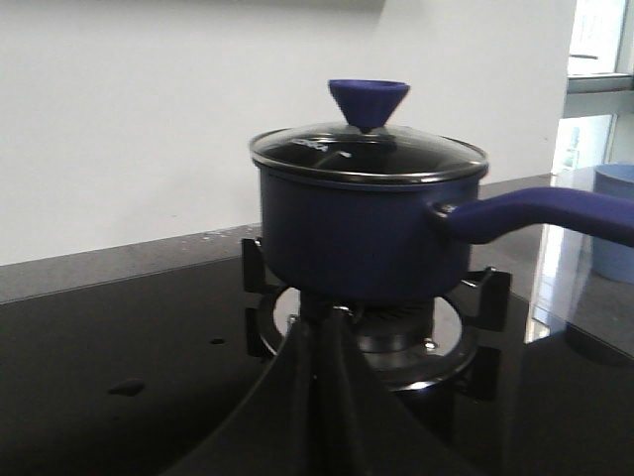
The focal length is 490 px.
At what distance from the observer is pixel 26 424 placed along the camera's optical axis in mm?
299

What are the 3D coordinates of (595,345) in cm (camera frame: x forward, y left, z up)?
(39.1, -22.1, -10.1)

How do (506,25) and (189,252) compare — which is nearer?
(189,252)

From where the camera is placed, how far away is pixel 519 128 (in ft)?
2.731

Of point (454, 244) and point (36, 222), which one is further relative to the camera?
point (36, 222)

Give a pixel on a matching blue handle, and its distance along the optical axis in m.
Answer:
(540, 213), 0.238 m

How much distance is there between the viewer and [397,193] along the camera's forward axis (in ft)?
0.946

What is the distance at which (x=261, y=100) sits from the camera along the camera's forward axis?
579 millimetres

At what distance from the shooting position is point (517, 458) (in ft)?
0.923

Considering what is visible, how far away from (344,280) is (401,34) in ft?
1.486

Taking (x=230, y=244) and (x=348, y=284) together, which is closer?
(x=348, y=284)

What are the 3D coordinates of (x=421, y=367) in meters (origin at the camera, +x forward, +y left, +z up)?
(0.339, -0.072, -0.103)

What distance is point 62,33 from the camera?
461 millimetres

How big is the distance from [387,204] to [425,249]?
4.1 cm

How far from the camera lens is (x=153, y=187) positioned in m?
0.548

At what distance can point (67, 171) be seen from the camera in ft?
1.637

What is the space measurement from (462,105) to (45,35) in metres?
0.555

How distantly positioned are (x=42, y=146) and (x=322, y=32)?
0.334 m
